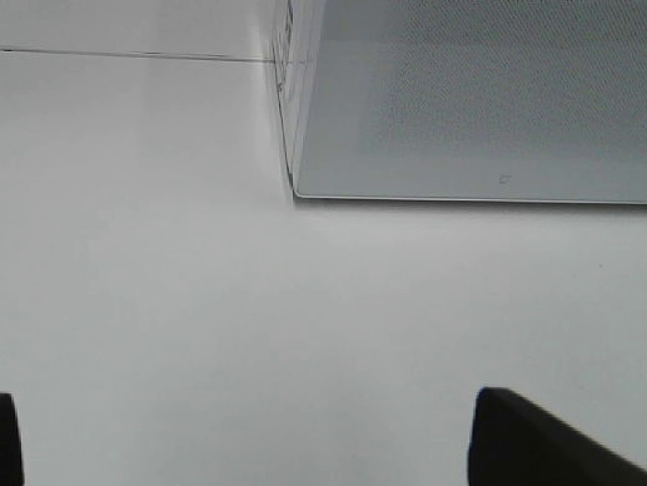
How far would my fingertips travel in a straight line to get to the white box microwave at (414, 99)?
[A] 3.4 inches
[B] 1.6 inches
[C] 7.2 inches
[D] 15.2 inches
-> D
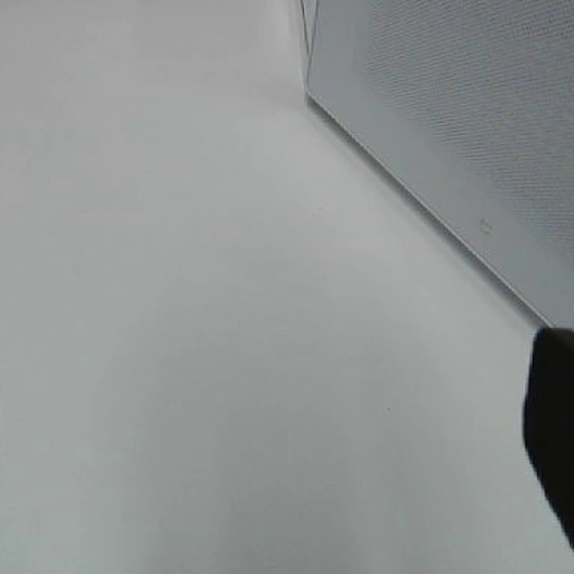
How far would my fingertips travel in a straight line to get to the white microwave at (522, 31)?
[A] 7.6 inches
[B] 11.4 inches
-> B
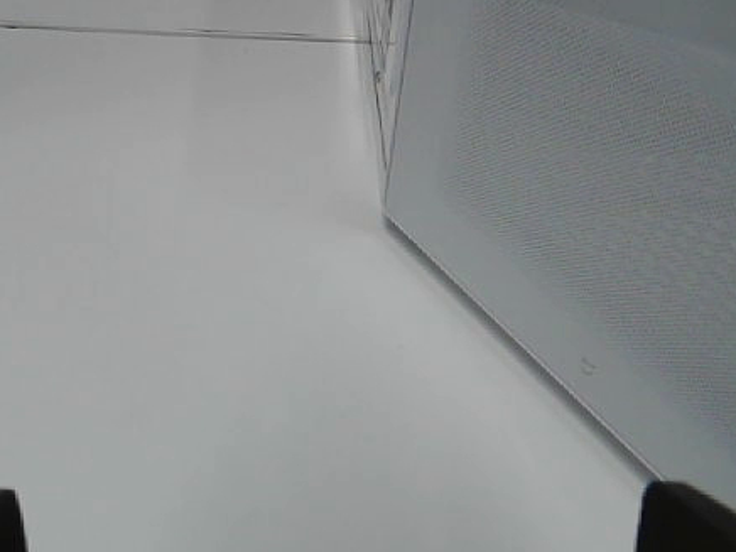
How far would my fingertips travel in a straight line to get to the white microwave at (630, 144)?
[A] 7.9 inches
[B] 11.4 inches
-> B
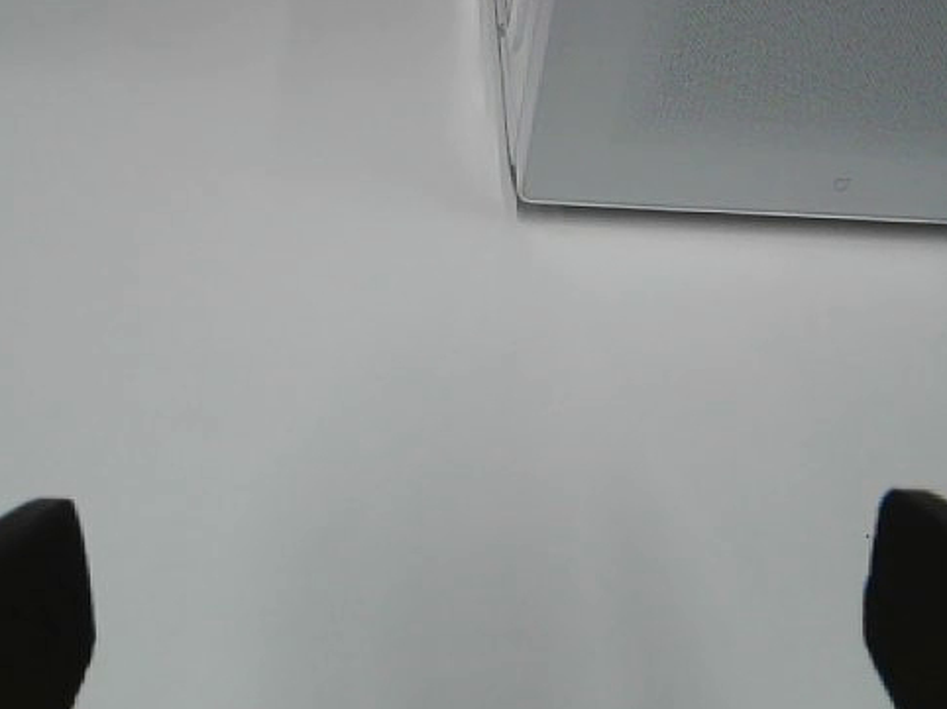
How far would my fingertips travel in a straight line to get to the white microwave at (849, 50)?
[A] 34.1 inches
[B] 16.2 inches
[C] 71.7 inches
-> B
